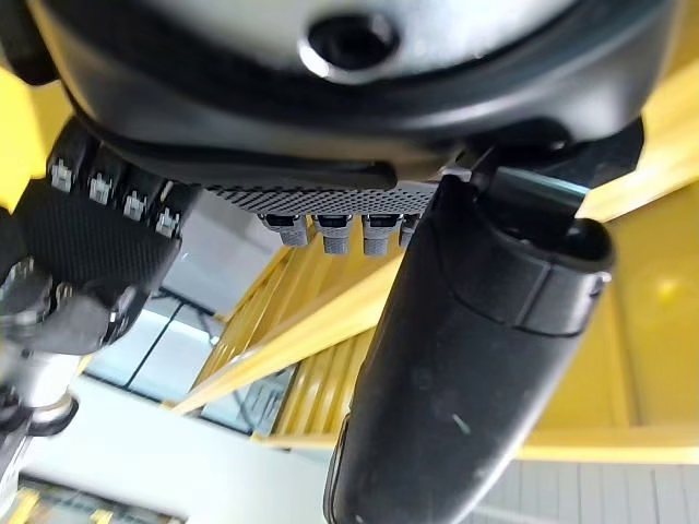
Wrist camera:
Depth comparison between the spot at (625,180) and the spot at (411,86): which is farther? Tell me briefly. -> The spot at (625,180), by depth.
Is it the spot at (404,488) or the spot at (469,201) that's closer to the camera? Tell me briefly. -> the spot at (469,201)
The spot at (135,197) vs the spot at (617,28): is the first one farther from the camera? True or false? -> true
